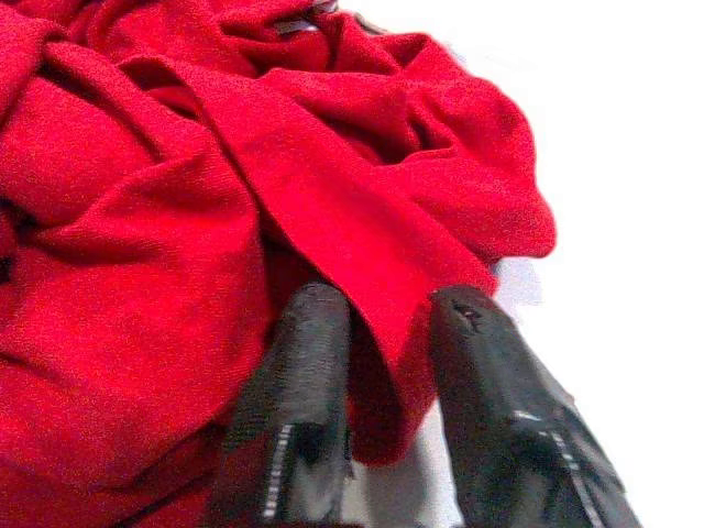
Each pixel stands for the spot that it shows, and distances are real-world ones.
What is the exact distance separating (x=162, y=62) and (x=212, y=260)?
0.164 feet

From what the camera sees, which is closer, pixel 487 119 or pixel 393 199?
pixel 393 199

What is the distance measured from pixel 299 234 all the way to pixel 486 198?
0.05 metres

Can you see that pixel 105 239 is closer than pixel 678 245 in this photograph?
Yes

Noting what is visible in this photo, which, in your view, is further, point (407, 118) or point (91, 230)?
point (407, 118)

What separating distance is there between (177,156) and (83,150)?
0.063 ft

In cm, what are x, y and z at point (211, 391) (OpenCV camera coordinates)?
(-2.7, 2.4, 8.6)

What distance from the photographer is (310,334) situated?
0.249 feet

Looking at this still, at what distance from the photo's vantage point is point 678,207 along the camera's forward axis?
0.601 ft

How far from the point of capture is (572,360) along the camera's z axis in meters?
0.13

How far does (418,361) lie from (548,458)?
45mm

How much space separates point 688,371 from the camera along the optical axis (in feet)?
0.43

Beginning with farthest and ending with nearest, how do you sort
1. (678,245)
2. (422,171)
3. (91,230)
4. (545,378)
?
(678,245)
(422,171)
(91,230)
(545,378)

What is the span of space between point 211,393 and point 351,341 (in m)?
0.03

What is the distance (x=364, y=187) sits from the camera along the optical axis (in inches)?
4.15

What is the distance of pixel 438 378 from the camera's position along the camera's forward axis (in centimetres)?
8.8

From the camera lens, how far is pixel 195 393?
8.5 centimetres

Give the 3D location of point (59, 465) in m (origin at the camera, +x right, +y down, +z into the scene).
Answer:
(-0.050, 0.035, 0.077)

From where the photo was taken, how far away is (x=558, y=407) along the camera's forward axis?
0.06 meters

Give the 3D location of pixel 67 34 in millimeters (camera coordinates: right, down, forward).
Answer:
(-70, -57, 110)

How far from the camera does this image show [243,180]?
10.2 cm

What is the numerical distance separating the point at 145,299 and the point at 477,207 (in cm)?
8.3

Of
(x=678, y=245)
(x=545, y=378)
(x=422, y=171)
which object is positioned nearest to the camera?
(x=545, y=378)
